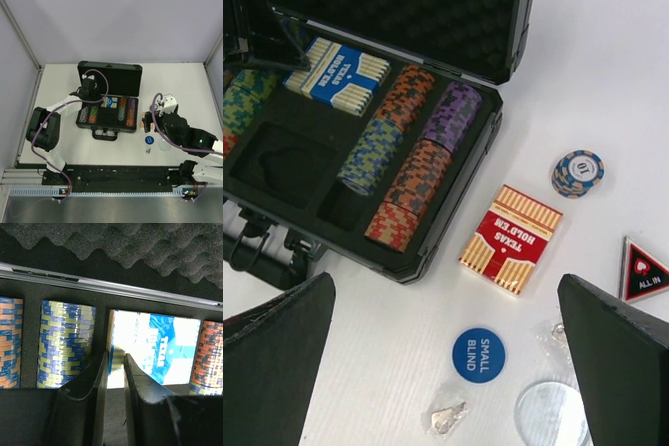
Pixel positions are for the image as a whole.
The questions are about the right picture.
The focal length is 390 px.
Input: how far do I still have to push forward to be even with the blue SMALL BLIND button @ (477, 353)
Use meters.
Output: 0.061 meters ahead.
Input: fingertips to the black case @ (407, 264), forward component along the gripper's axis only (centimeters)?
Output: 11.1 centimeters along the approach axis.
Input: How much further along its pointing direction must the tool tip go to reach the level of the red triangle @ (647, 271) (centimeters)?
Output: 12.2 centimeters from the fingertips.
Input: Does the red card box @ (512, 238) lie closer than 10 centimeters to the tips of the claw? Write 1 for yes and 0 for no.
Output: 0
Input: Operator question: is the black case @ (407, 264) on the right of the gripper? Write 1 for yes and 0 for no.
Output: 0
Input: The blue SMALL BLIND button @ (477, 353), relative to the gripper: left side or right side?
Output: Looks like right.
